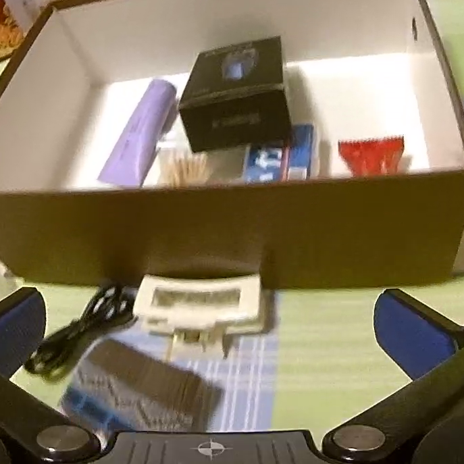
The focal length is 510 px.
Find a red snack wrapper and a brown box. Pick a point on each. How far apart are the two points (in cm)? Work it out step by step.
Red snack wrapper: pixel (367, 157), depth ≈ 36.0 cm
Brown box: pixel (367, 68), depth ≈ 45.8 cm
Difference across the image ≈ 9.3 cm
Depth difference = 45.8 - 36.0 = 9.8 cm
Distance = √(difference across the image² + depth difference²) = √(9.3² + 9.8²) = 13.5 cm
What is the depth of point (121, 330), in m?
0.354
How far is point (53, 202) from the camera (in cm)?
29.2
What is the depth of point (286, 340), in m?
0.319
